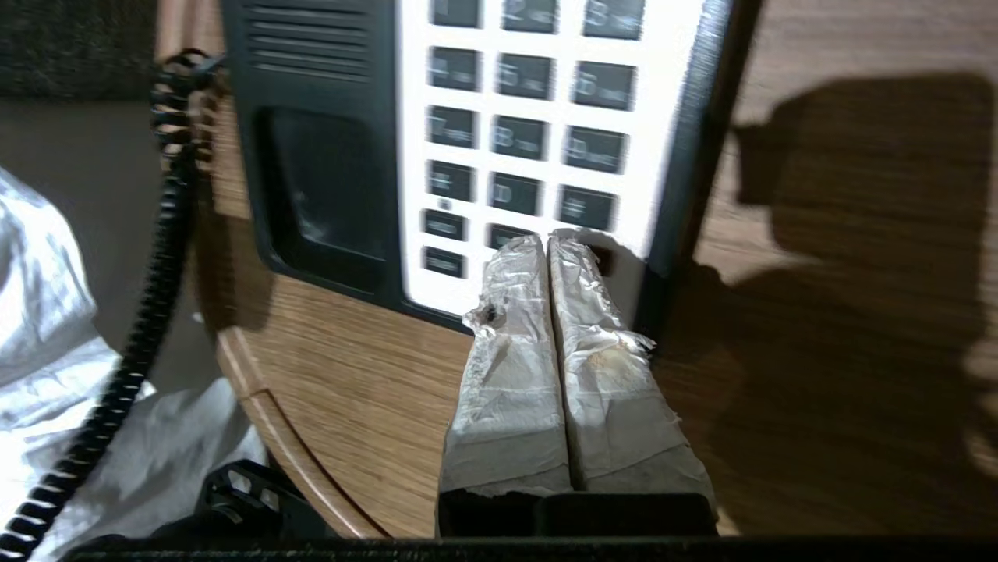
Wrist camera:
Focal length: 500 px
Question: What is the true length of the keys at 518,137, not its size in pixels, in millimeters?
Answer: around 14 mm

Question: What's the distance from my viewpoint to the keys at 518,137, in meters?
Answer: around 0.131 m

